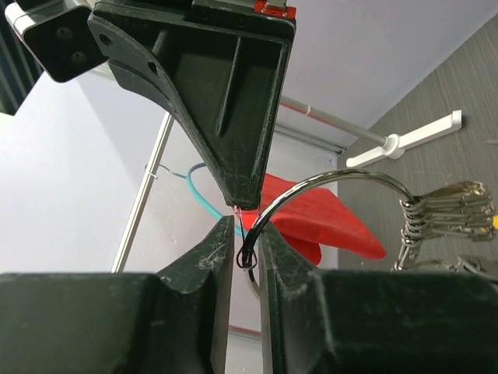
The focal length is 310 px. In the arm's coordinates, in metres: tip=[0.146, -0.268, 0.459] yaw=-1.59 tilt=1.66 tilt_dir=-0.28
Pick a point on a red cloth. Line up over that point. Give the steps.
Red cloth: pixel (315, 218)
Going straight down, the gripper lands: right of the image
Offset right in the image ≈ -0.186 m
Offset up in the image ≈ 0.282 m
Image right, in the arm's axes = (cos(yaw), sin(yaw)) = (cos(-1.59), sin(-1.59)) = (-0.019, -1.000)
Image up, in the arm's axes = (-sin(yaw), cos(yaw)) = (1.000, -0.019)
Move = offset right × image right + offset up × image up = -0.186 × (-0.019, -1.000) + 0.282 × (1.000, -0.019) = (0.286, 0.181) m
Target = tip + move = (0.146, -0.268) + (0.286, 0.181) = (0.432, -0.087) m
Distance to move = √(0.286² + 0.181²) = 0.338 m
Lined up to begin with (within 0.02 m)? 0.338 ≥ 0.02, so no
